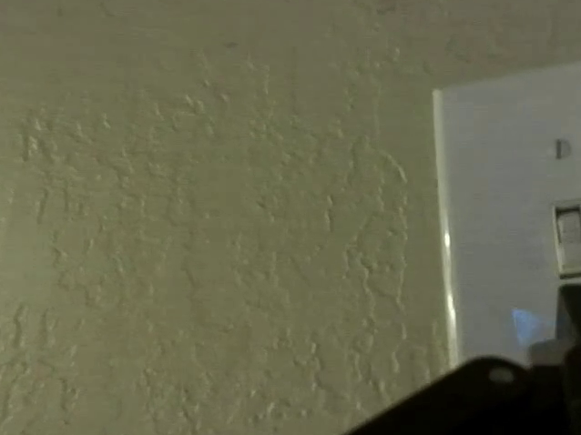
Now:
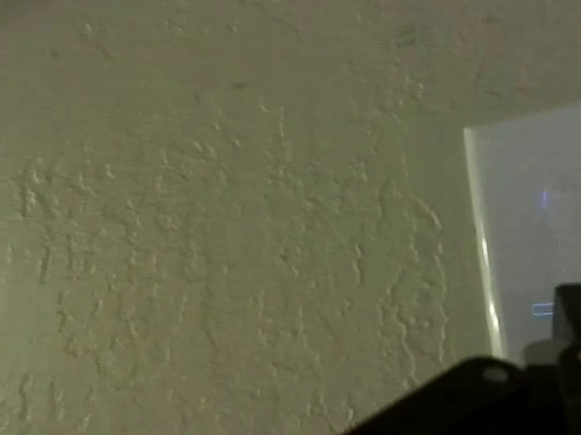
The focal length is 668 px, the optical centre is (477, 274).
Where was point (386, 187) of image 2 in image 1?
[359, 143]
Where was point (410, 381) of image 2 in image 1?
[369, 321]
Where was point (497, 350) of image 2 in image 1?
[450, 295]
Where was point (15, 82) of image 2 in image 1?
[22, 36]
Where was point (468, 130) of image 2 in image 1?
[437, 91]
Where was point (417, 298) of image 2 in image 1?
[381, 245]
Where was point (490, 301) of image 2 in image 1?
[446, 252]
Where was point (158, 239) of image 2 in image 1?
[148, 185]
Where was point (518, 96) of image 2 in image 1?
[486, 63]
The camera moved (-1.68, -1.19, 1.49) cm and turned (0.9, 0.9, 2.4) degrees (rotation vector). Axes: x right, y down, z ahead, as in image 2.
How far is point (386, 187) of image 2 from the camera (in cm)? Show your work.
Match in image 1: (359, 143)
Lens distortion: small
With the camera's turn undone = (359, 143) rotated by (-0.9, -0.9, -2.4) degrees = (343, 159)
Parallax in x = 343 - 386 = -43 px
Pixels from centre = 343 - 477 = -134 px
Depth = (focal length * move right - pixels from centre * move ahead) / parallax = (668 * (-1.68) - (-134) * 1.49) / (-43) = (-1122.24 - (-199.66)) / (-43) = -922.58 / (-43) = 21.5 cm
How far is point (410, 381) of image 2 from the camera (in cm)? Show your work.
Match in image 1: (369, 321)
Lens distortion: small
With the camera's turn undone = (369, 321) rotated by (-0.9, -0.9, -2.4) degrees = (360, 336)
Parallax in x = 360 - 410 = -50 px
Pixels from centre = 360 - 477 = -117 px
Depth = (focal length * move right - pixels from centre * move ahead) / parallax = (668 * (-1.68) - (-117) * 1.49) / (-50) = (-1122.24 - (-174.33)) / (-50) = -947.91 / (-50) = 19.0 cm
